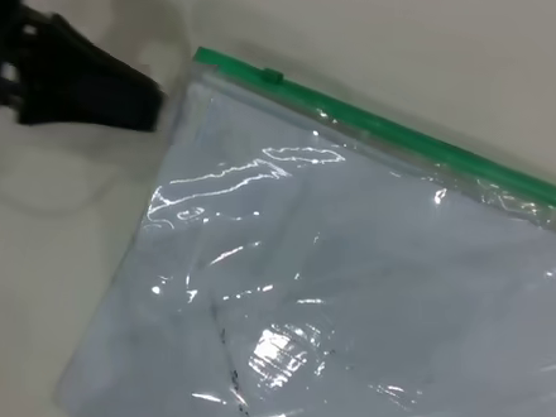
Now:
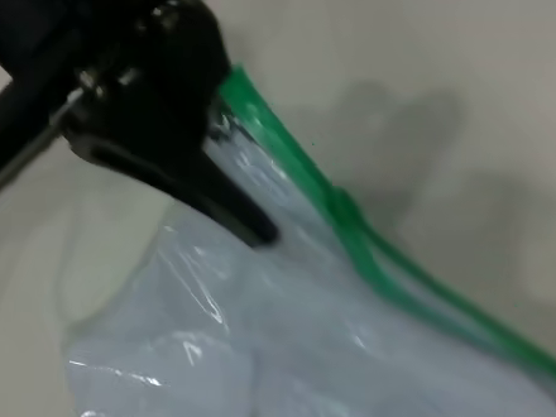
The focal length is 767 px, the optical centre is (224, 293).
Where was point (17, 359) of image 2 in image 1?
[39, 364]
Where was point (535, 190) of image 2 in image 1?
[389, 75]
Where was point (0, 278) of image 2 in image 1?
[0, 310]
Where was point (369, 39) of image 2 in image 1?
[231, 18]
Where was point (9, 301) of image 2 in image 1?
[15, 324]
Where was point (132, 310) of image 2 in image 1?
[121, 286]
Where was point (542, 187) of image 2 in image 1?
[394, 71]
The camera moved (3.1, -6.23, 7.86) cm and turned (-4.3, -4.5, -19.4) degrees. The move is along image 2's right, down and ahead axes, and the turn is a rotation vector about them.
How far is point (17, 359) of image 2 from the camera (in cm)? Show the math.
Match in image 1: (39, 364)
Lens distortion: small
With the camera's turn undone = (39, 364) rotated by (4.3, 4.5, 19.4) degrees = (98, 252)
Disparity in y = 252 - 359 = -107 px
Pixels from centre = 252 - 293 = -41 px
Depth = (focal length * move down - pixels from centre * move ahead) / disparity = (767 * (-6.23) - (-41) * 7.86) / (-107) = (-4778.41 - (-322.26)) / (-107) = -4456.15 / (-107) = 41.6 cm
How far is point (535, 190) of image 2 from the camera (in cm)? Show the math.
Match in image 1: (389, 75)
Lens distortion: small
With the camera's turn undone = (389, 75) rotated by (4.3, 4.5, 19.4) degrees = (533, 88)
Disparity in y = 88 - 190 = -102 px
Pixels from centre = 88 - 293 = -205 px
Depth = (focal length * move down - pixels from centre * move ahead) / disparity = (767 * (-6.23) - (-205) * 7.86) / (-102) = (-4778.41 - (-1611.3)) / (-102) = -3167.11 / (-102) = 31.1 cm
